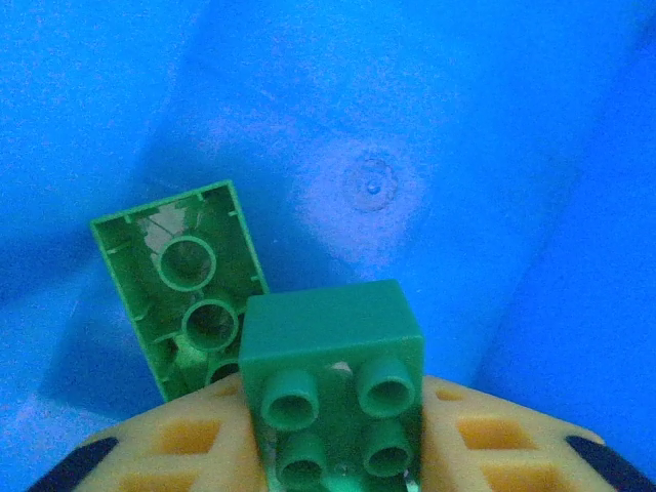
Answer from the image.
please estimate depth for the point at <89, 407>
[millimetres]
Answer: 114 mm
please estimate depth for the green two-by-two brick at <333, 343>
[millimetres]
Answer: 69 mm
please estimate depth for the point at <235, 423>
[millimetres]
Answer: 68 mm
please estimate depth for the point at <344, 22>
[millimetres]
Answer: 112 mm
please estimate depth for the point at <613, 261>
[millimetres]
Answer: 119 mm
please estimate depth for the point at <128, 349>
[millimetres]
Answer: 114 mm
